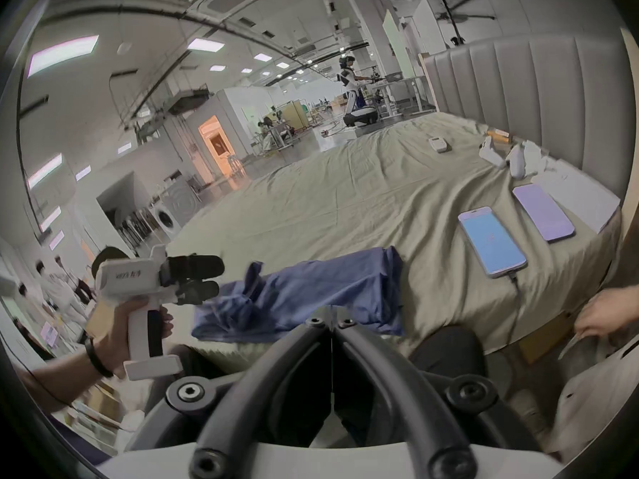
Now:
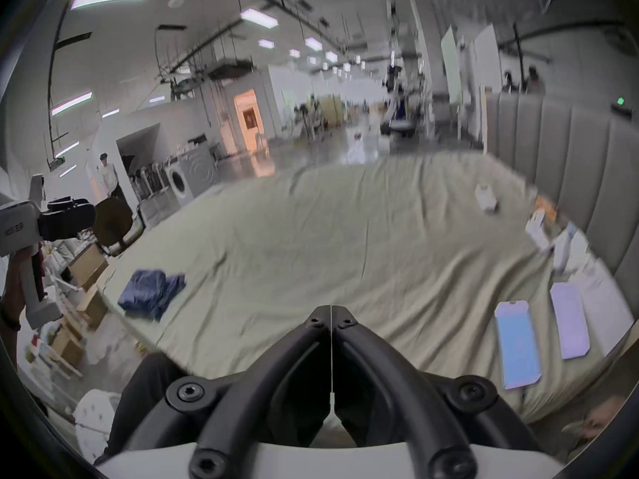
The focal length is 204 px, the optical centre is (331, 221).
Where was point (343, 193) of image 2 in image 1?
[313, 177]
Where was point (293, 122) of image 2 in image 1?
[260, 136]
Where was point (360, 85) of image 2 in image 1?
[317, 86]
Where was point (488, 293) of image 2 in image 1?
[448, 208]
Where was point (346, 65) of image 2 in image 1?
[298, 70]
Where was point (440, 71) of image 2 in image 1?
[388, 52]
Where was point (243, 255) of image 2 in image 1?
[236, 247]
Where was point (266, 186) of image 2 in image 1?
[246, 193]
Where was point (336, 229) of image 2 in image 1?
[310, 204]
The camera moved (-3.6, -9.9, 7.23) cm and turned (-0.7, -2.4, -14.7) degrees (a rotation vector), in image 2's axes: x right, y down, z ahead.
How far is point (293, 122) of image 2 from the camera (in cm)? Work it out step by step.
In image 1: (260, 136)
Lens distortion: too large to triangulate
Depth by eye ≈ 639.5 cm
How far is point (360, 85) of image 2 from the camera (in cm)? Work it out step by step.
In image 1: (317, 86)
Lens distortion: too large to triangulate
Depth by eye ≈ 610.6 cm
